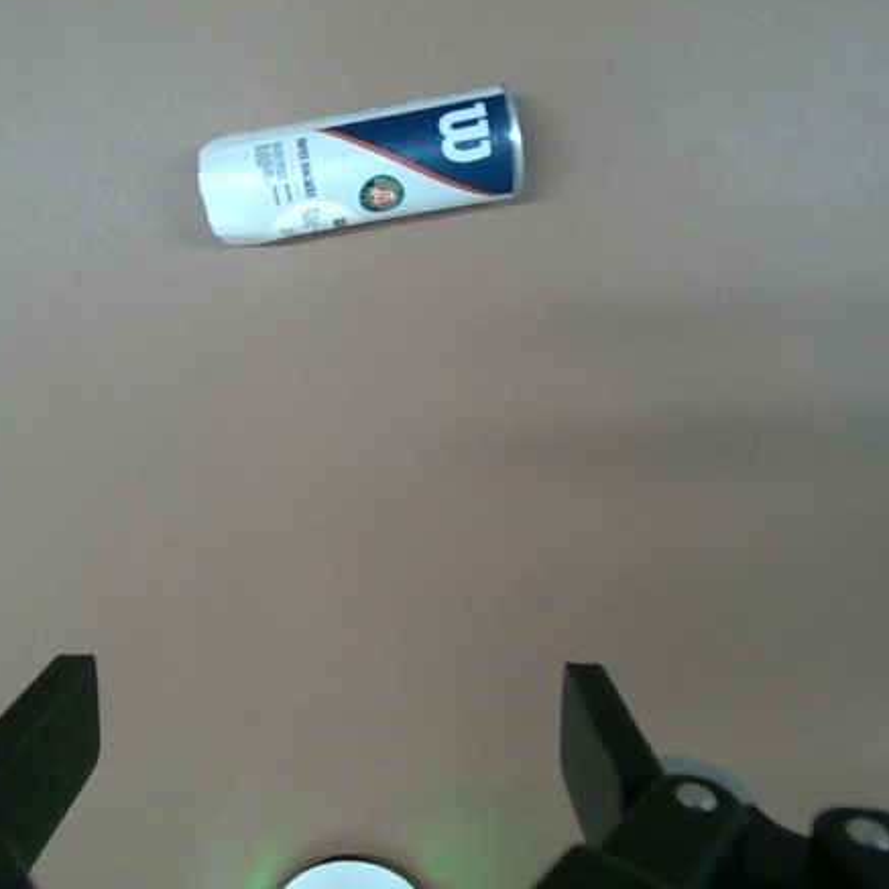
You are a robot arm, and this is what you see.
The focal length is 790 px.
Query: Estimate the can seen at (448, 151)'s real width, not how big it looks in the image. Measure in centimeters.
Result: Around 7.0 centimeters across.
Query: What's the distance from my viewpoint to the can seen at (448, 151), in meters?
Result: 0.505 meters from the camera.
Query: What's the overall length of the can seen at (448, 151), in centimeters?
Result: 21.1 centimeters or so.
